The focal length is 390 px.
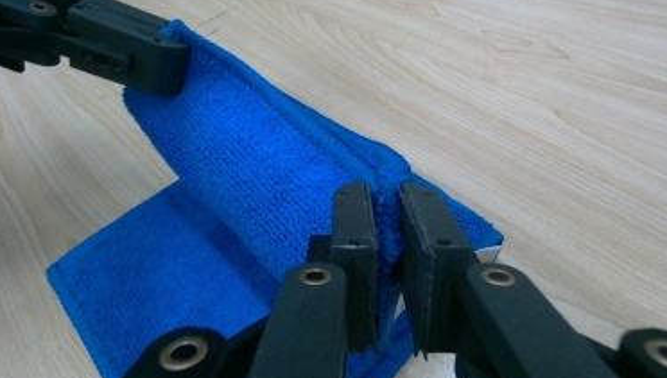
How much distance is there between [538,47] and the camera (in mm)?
250

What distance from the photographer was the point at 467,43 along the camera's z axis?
26.6cm

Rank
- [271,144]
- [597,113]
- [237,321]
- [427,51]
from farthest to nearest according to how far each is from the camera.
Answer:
[427,51] > [597,113] > [237,321] > [271,144]

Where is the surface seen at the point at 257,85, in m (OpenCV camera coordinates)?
(-0.027, -0.037, 0.140)

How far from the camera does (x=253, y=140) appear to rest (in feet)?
0.423

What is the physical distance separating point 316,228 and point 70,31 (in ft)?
0.385

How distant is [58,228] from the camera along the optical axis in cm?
22.7

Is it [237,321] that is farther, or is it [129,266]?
[129,266]

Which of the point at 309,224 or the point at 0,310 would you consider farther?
the point at 0,310

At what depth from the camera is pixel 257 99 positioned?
140mm

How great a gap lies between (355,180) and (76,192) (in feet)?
0.706

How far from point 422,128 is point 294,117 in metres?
0.119

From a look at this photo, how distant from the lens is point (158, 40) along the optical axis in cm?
14.7

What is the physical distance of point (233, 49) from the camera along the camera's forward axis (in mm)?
312

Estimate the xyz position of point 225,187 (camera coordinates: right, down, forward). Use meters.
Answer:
(-0.034, -0.001, 0.126)

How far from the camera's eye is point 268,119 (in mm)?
132

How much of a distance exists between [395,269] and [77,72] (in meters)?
0.351
